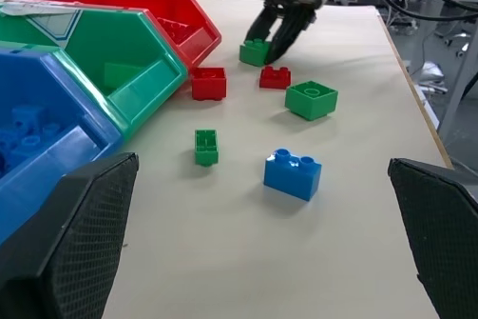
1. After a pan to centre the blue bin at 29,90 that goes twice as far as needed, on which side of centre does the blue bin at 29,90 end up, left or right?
right
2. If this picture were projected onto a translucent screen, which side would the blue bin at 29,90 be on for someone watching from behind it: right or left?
right
